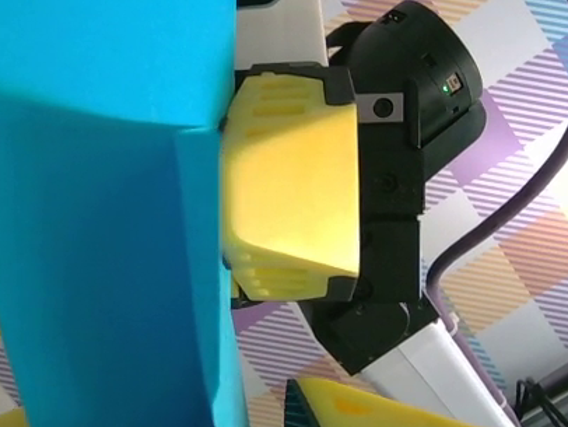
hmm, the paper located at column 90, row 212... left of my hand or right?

Left.

